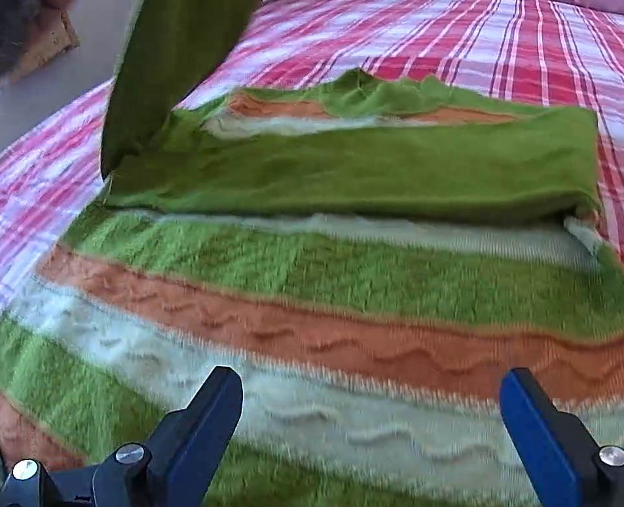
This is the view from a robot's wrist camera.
More than 32 inches between the camera and the spot at pixel (48, 216)? True or false?
Answer:
false
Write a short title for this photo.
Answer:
Striped Knit Garment on Plaid Fabric
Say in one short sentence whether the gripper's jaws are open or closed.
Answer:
The gripper's jaws are open.
Of the spot at pixel (205, 266) and the sweater at (338, 308), which is a longer way from the camera?
Answer:
The spot at pixel (205, 266) is further.
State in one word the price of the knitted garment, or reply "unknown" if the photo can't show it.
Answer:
Unknown
